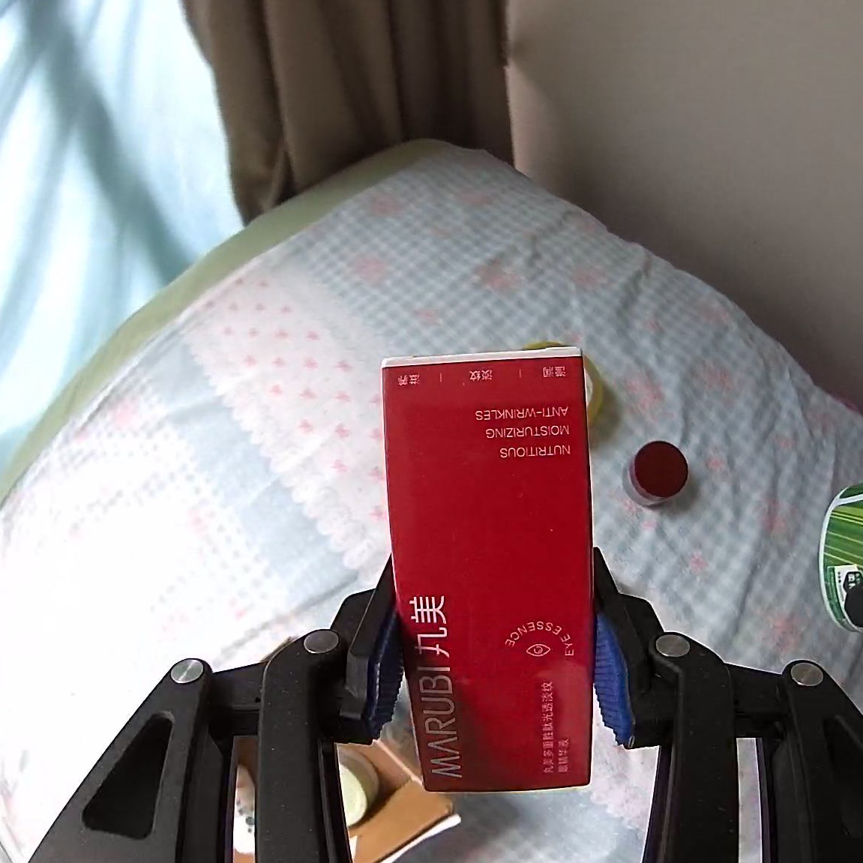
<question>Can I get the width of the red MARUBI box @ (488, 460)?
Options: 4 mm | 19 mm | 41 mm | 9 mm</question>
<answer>41 mm</answer>
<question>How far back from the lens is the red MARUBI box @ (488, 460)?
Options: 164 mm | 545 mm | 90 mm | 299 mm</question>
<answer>90 mm</answer>
